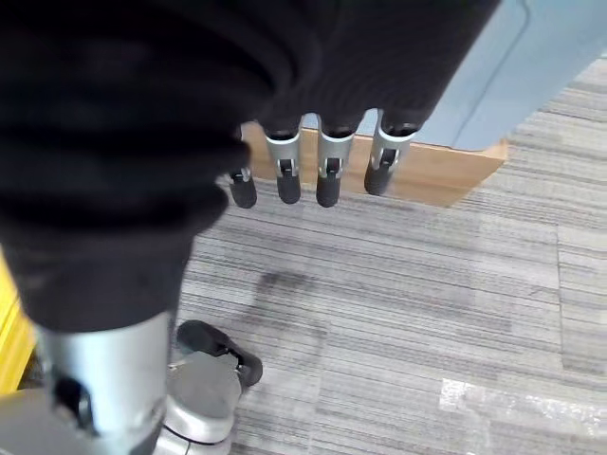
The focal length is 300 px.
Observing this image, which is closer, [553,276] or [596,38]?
[596,38]

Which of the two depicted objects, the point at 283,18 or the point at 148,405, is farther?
the point at 148,405

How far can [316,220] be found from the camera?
0.69 meters

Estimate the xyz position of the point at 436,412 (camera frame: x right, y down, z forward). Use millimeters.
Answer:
(284, 330, 579)

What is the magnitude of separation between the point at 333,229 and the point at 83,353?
0.64 meters

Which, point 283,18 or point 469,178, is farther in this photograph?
point 469,178

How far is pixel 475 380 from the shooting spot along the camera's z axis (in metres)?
0.59

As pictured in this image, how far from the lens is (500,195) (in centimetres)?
69.5

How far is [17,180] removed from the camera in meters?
0.05

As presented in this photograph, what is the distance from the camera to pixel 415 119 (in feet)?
0.33

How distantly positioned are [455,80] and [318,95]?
39.5cm

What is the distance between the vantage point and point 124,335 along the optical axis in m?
0.06

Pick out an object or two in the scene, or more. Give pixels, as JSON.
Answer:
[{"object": "carpet", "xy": [427, 303]}]

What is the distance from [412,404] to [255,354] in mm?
321

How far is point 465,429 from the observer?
56.9 cm

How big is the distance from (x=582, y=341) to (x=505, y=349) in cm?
16.4

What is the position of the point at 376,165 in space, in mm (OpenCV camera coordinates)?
(42, -38, 146)

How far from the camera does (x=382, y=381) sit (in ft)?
1.96
